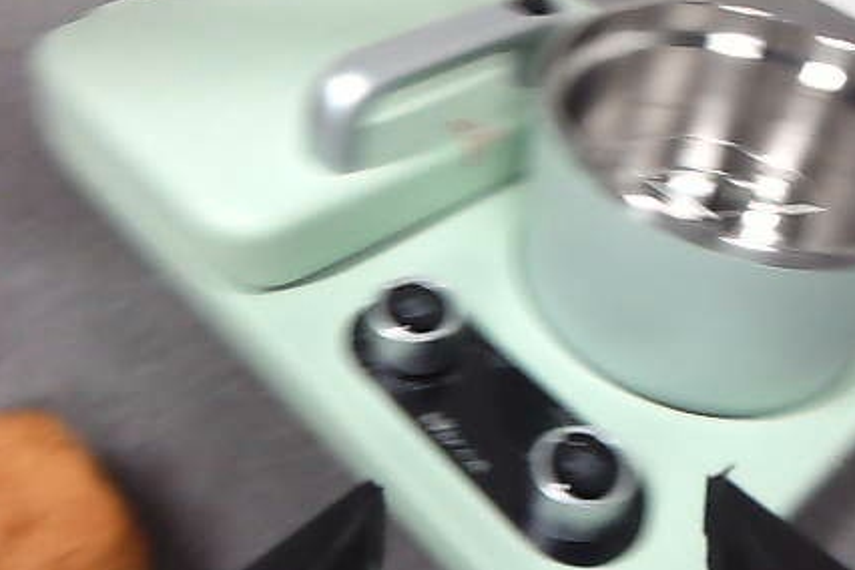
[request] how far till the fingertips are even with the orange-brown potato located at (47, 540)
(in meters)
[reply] ~0.130 m.
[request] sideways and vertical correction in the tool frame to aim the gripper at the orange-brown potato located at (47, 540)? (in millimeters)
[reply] 153 mm to the left, then 101 mm down.
